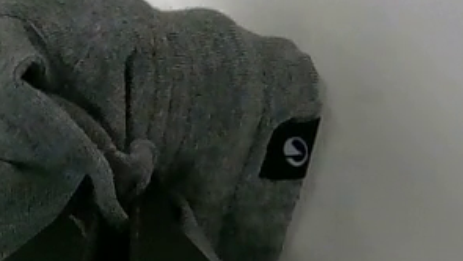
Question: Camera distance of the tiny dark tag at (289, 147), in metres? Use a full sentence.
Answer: Looking through the camera, the tiny dark tag at (289, 147) is about 0.161 metres away.

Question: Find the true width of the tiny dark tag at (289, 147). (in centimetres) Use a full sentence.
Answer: The tiny dark tag at (289, 147) is roughly 1.2 centimetres across.

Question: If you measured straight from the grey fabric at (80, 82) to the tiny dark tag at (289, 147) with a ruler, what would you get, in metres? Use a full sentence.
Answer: The real-world distance between the grey fabric at (80, 82) and the tiny dark tag at (289, 147) is approximately 0.059 metres.

